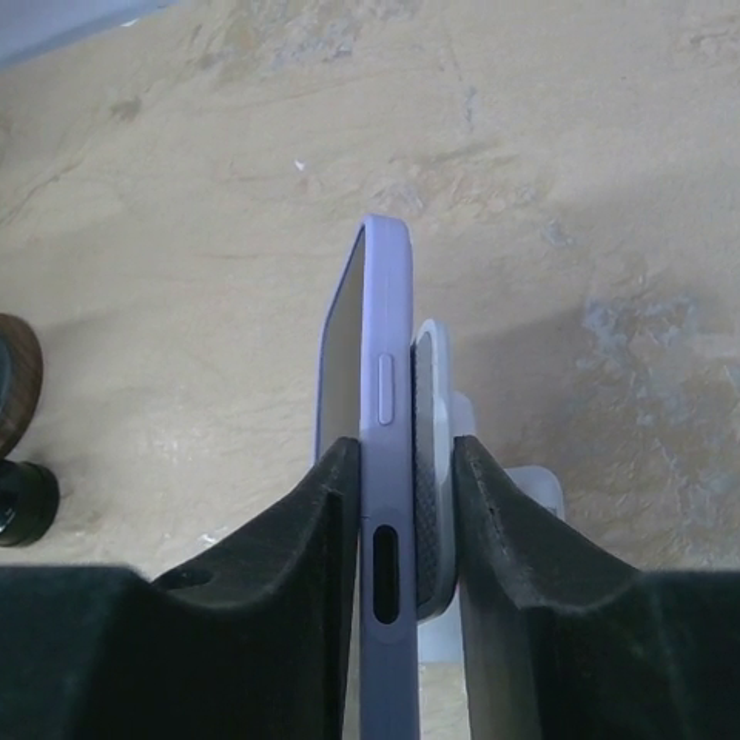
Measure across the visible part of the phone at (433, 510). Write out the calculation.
Actual span ≈ 5.9 cm
Endpoints: (429, 319), (436, 615)
Span in pixels = √((436 − 429)² + (615 − 319)²) = 296 px
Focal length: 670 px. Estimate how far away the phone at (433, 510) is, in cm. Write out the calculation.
Depth = focal length × actual span / span in pixels = 670 × 5.9 / 296 = 13.4 cm
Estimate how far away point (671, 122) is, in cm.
27.5
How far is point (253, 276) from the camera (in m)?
0.32
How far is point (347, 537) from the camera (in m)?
0.11
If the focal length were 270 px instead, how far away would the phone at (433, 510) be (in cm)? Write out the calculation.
Depth = focal length × actual span / span in pixels = 270 × 5.9 / 296 = 5.4 cm
